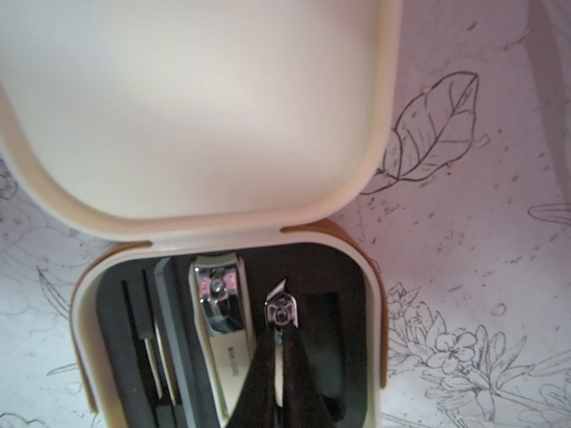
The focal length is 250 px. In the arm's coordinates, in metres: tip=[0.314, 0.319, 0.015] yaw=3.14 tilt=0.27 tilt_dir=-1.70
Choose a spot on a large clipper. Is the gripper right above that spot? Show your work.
Large clipper: pixel (231, 362)
Spot straight below the gripper: (278, 316)
Gap right in the picture ≈ -0.018 m
Gap up in the picture ≈ -0.006 m
Picture right, in the arm's axes = (cos(yaw), sin(yaw)) = (cos(3.14), sin(3.14)) = (-1.000, 0.002)
Picture up, in the arm's axes = (-sin(yaw), cos(yaw)) = (-0.002, -1.000)
Move = gap right * picture right + gap up * picture up = -0.018 * (-1.000, 0.002) + (-0.006) * (-0.002, -1.000) = (0.018, 0.006) m
Target = tip + move = (0.314, 0.319) + (0.018, 0.006) = (0.332, 0.325) m
Length of the move = sqrt(0.018^2 + 0.006^2) = 0.019 m
Lined up (within 0.02 m)? 0.019 < 0.02, so yes
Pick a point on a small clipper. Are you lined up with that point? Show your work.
Small clipper: pixel (281, 308)
Spot straight below the gripper: (278, 316)
Gap right in the picture ≈ 0.000 m
Gap up in the picture ≈ 0.013 m
Picture right, in the arm's axes = (cos(yaw), sin(yaw)) = (cos(3.14), sin(3.14)) = (-1.000, 0.002)
Picture up, in the arm's axes = (-sin(yaw), cos(yaw)) = (-0.002, -1.000)
Move = gap right * picture right + gap up * picture up = 0.000 * (-1.000, 0.002) + 0.013 * (-0.002, -1.000) = (0.000, -0.013) m
Target = tip + move = (0.314, 0.319) + (0.000, -0.013) = (0.314, 0.306) m
Length of the move = sqrt(0.000^2 + (-0.013)^2) = 0.013 m
Lined up (within 0.02 m)? 0.013 < 0.02, so yes
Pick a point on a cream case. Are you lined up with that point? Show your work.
Cream case: pixel (82, 312)
Spot straight below the gripper: (278, 316)
Gap right in the picture ≈ -0.067 m
Gap up in the picture ≈ 0.015 m
Picture right, in the arm's axes = (cos(yaw), sin(yaw)) = (cos(3.14), sin(3.14)) = (-1.000, 0.002)
Picture up, in the arm's axes = (-sin(yaw), cos(yaw)) = (-0.002, -1.000)
Move = gap right * picture right + gap up * picture up = -0.067 * (-1.000, 0.002) + 0.015 * (-0.002, -1.000) = (0.067, -0.015) m
Target = tip + move = (0.314, 0.319) + (0.067, -0.015) = (0.381, 0.304) m
Length of the move = sqrt(0.067^2 + (-0.015)^2) = 0.069 m
Lined up (within 0.02 m)? 0.069 >= 0.02, so no
